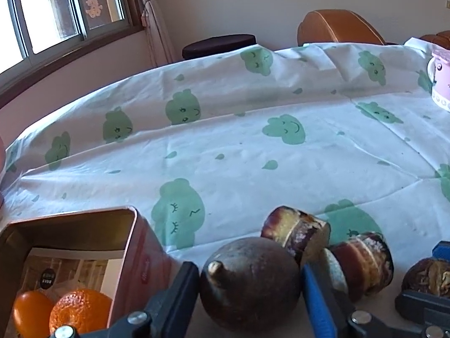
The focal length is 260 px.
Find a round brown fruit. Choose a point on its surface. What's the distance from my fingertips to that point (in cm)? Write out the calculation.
Where the fingertips would meet: at (249, 270), depth ≈ 13.1 cm
Round brown fruit: at (251, 283), depth ≈ 10.0 cm
Forward = object depth − fingertip depth = 10.0 − 13.1 = -3.1 cm
Right of the fingertips ≈ 0.1 cm
Down from the fingertips ≈ -0.3 cm
Straight-line distance = √(forward² + right² + down²) = √((-3.1)² + 0.1² + (-0.3)²) = 3.1 cm
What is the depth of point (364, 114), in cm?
27.6
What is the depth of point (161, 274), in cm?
14.2
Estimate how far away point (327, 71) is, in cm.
31.0
